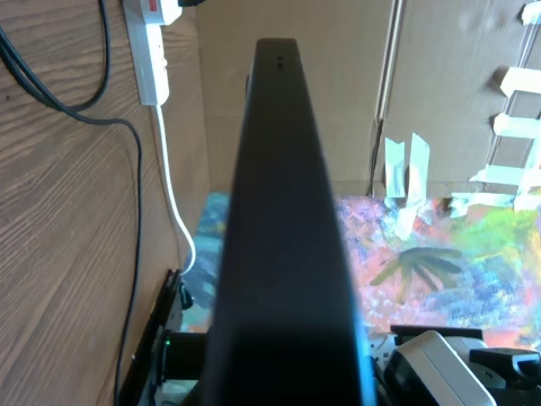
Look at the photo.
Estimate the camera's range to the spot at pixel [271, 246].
Maybe 5.7 centimeters.
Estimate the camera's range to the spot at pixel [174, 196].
Maybe 66.1 centimeters.
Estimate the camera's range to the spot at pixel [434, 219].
Maybe 106.7 centimeters.
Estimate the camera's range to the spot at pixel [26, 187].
Maybe 27.0 centimeters.
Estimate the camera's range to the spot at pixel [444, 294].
Maybe 121.2 centimeters.
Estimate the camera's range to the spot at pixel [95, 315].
Maybe 37.6 centimeters.
